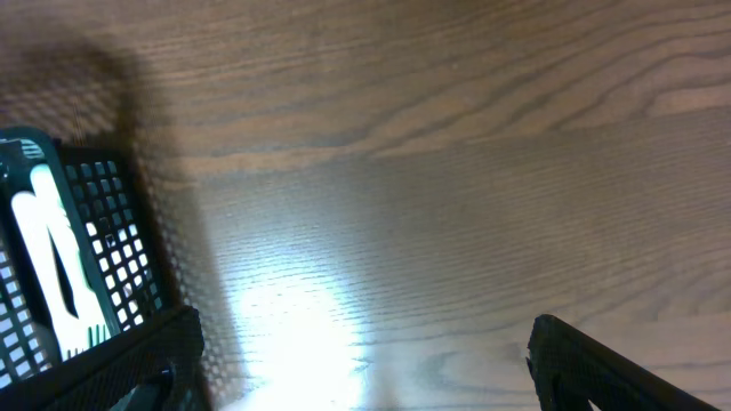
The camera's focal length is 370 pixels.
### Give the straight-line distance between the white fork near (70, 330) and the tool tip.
I estimate 33.2 cm.

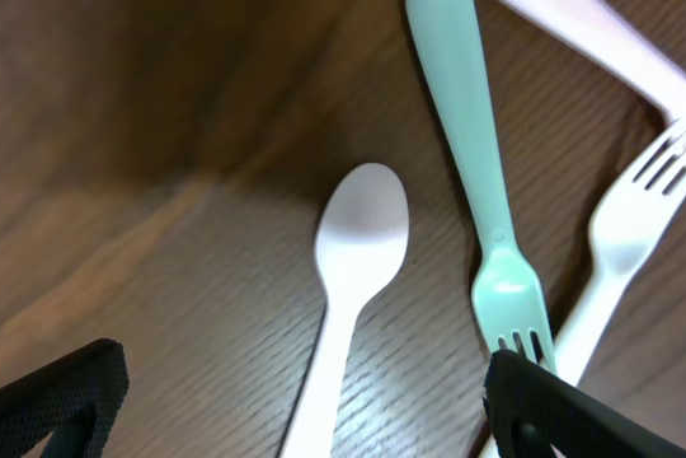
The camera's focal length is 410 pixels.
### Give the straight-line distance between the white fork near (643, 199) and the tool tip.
I estimate 14.8 cm.

